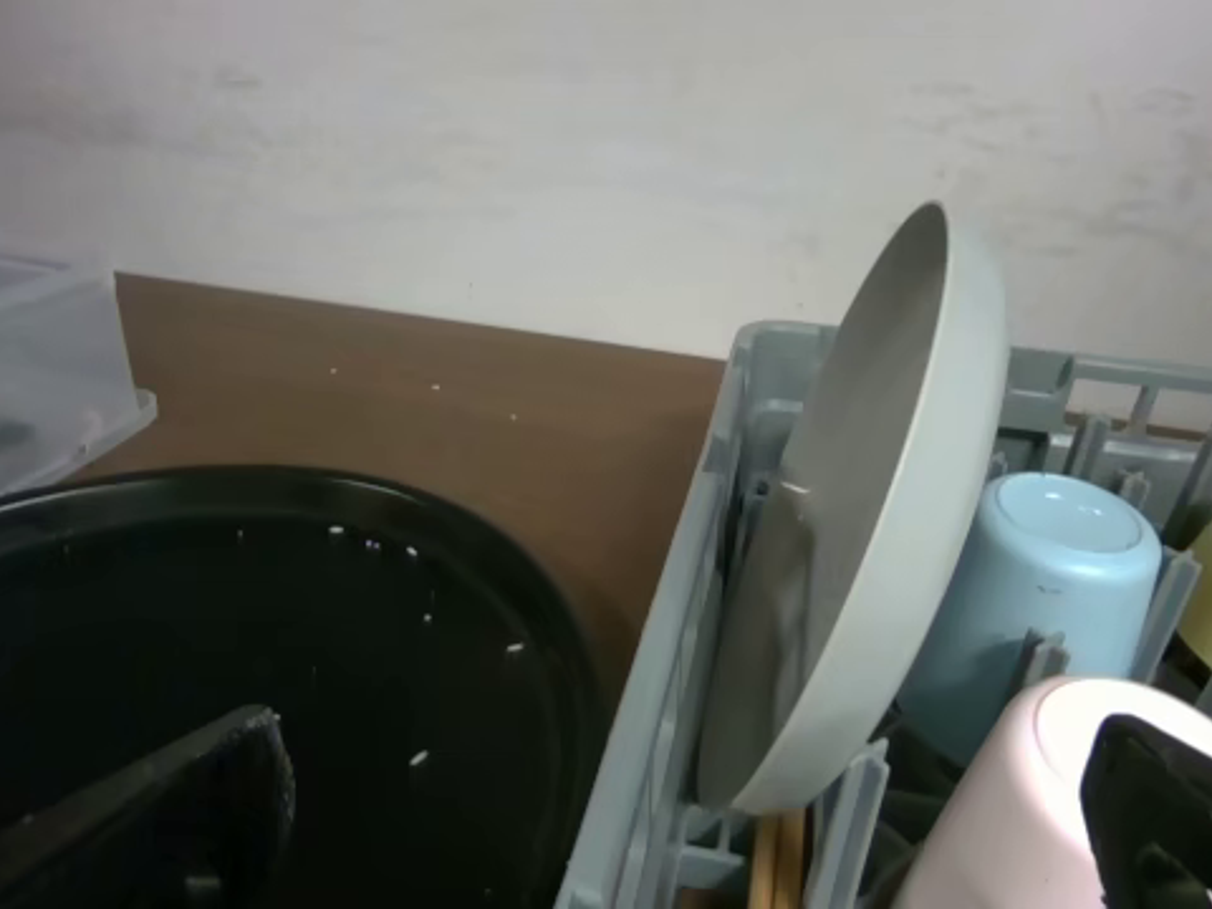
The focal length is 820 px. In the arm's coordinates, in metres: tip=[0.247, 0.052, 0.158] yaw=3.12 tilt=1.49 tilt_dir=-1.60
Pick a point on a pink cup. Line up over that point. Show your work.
Pink cup: at (1021, 784)
Going straight down, the gripper lands: below the picture
Error right in the picture ≈ 0.079 m
Error up in the picture ≈ 0.056 m
Picture right, in the arm's axes = (cos(yaw), sin(yaw)) = (cos(3.12), sin(3.12)) = (-1.000, 0.022)
Picture up, in the arm's axes = (-sin(yaw), cos(yaw)) = (-0.022, -1.000)
Move = error right × picture right + error up × picture up = 0.079 × (-1.000, 0.022) + 0.056 × (-0.022, -1.000) = (-0.080, -0.054) m
Goal = tip + move = (0.247, 0.052) + (-0.080, -0.054) = (0.167, -0.002) m
Distance to move = √((-0.080)² + (-0.054)²) = 0.097 m
Lined up to begin with (within 0.02 m)? 0.097 ≥ 0.02, so no
